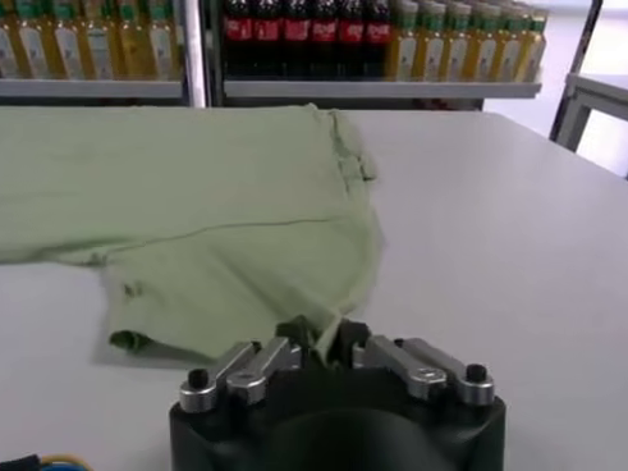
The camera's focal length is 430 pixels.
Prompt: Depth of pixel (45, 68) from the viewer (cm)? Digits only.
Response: 102.1

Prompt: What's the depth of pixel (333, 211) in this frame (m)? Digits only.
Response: 0.360

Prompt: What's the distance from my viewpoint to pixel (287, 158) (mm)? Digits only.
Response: 461

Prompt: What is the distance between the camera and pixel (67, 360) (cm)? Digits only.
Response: 22.1

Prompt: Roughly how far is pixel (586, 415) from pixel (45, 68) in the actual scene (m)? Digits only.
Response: 1.233

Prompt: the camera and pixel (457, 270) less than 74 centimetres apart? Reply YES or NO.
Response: YES

